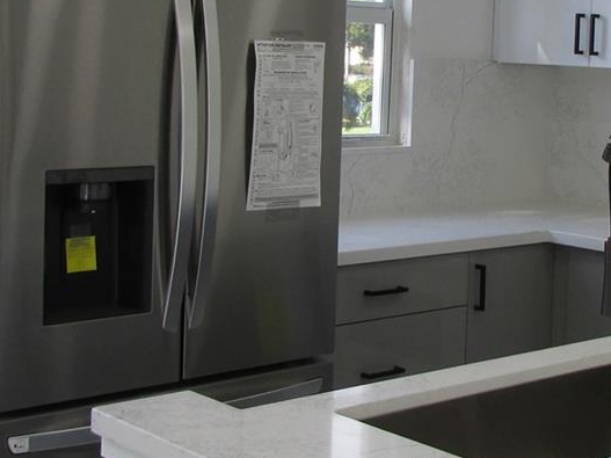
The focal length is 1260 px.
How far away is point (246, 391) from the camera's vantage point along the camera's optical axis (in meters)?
2.83

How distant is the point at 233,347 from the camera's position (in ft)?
9.17

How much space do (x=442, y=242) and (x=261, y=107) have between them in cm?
99

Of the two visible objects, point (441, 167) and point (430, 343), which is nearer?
point (430, 343)

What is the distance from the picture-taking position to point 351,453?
164cm

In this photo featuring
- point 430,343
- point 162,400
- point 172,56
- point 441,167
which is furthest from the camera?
point 441,167

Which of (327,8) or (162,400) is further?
(327,8)

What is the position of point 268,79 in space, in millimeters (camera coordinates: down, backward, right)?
(-325, -2734, -79)

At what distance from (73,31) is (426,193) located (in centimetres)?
194

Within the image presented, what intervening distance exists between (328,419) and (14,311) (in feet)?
3.00

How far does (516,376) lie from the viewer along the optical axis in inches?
80.7

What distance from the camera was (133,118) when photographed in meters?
2.57

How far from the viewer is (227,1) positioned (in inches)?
105

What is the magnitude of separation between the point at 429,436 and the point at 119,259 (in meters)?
0.99

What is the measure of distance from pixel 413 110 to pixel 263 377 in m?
1.52

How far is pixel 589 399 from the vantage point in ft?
7.09

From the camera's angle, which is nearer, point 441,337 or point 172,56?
point 172,56

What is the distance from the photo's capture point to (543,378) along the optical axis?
6.83 ft

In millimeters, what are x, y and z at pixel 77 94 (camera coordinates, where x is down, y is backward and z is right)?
(-265, -2500, -442)

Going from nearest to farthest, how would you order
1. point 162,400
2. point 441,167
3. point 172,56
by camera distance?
point 162,400 < point 172,56 < point 441,167

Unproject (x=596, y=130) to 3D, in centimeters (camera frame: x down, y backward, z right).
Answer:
(-35, -438, 103)

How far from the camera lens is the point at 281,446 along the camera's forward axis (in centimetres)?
167

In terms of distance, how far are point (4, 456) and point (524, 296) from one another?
5.83 feet
